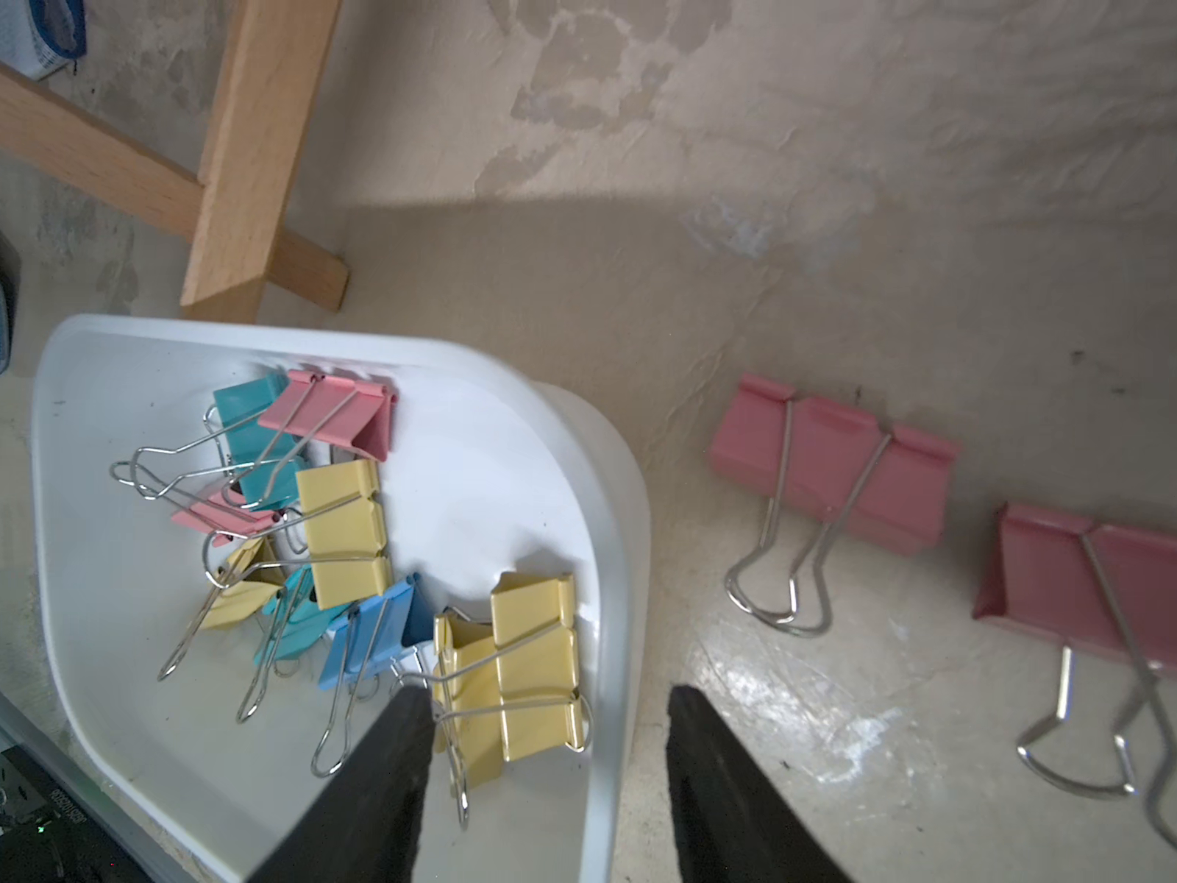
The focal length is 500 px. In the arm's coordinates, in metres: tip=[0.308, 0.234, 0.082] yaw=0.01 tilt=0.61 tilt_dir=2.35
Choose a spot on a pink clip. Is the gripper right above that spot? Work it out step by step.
Pink clip: at (358, 427)
Where the gripper would land: (647, 599)
Gap right in the image ≈ -0.102 m
Gap up in the image ≈ 0.050 m
Image right, in the arm's axes = (cos(yaw), sin(yaw)) = (cos(0.01), sin(0.01)) = (1.000, 0.010)
Image up, in the arm's axes = (-sin(yaw), cos(yaw)) = (-0.010, 1.000)
Move = gap right * image right + gap up * image up = -0.102 * (1.000, 0.010) + 0.050 * (-0.010, 1.000) = (-0.102, 0.049) m
New position = tip + move = (0.308, 0.234) + (-0.102, 0.049) = (0.206, 0.283) m
Distance to move = sqrt((-0.102)^2 + 0.049^2) = 0.113 m
Lined up (within 0.02 m)? 0.113 >= 0.02, so no
